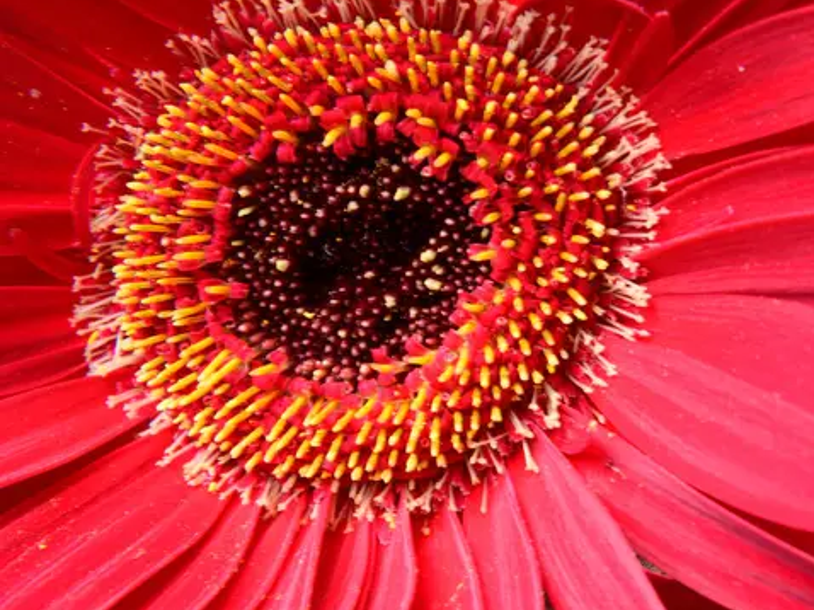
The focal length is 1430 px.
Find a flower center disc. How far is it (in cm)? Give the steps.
Location: (349, 258)
Edge pixels: (227, 278), (479, 227)
Span in the image = √((479 − 227)² + (278 − 227)²) = 257 px
True span ≈ 1.6 cm
Distance from the camera = focal length × true span ÷ span in the image = 1430 × 1.6 ÷ 257 = 8.9 cm
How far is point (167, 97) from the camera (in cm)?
9.3
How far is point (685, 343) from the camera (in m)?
0.081
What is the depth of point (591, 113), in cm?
8.6
